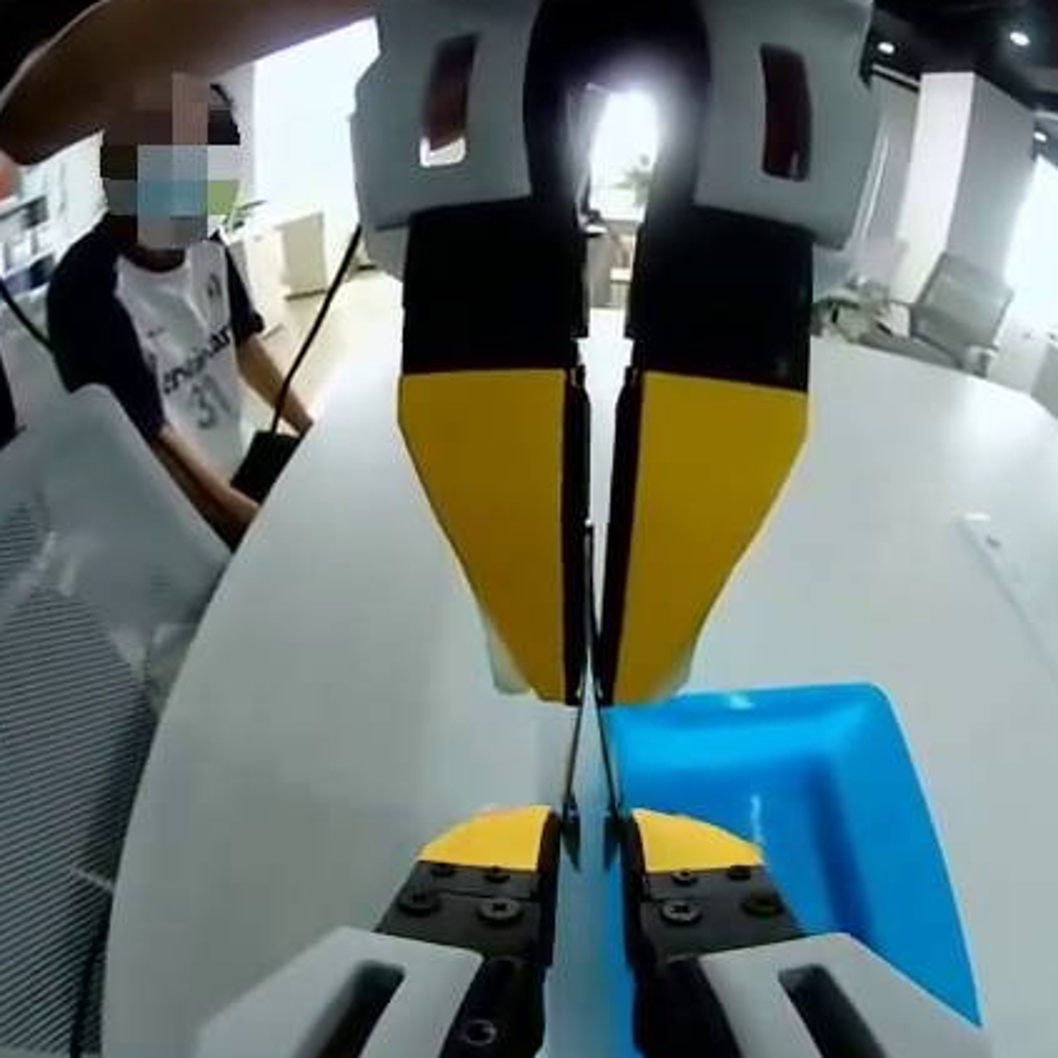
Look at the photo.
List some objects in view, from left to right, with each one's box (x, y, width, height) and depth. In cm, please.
- white cabinet: [225, 228, 60, 105]; 236.0 cm
- white cabinet: [278, 213, 55, 85]; 295.1 cm
- gray mesh chair: [860, 253, 153, 125]; 177.1 cm
- white cabinet: [985, 325, 63, 68]; 203.4 cm

